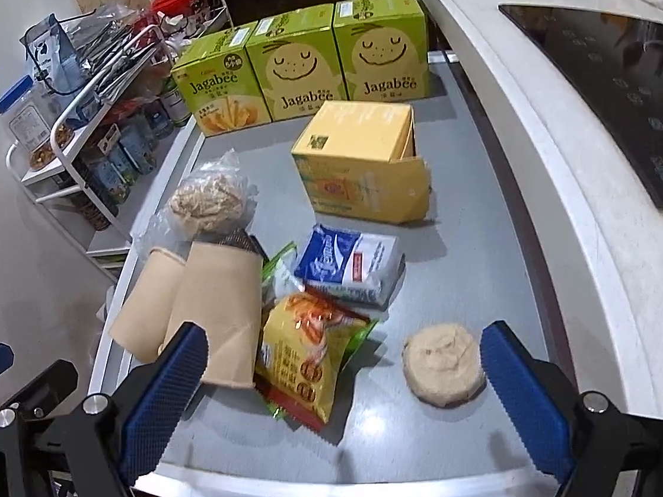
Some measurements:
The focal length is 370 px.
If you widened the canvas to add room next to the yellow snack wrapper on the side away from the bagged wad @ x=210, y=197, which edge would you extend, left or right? Right.
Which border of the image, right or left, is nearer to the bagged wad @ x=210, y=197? Left.
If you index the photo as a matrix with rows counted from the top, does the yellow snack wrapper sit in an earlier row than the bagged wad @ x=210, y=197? No.
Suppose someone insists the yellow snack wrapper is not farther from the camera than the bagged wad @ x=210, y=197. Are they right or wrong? Right.
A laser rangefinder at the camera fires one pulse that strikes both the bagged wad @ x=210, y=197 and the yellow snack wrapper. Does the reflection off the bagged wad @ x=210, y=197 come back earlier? No.
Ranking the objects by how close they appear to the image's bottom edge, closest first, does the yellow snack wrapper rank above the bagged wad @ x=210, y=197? Yes.
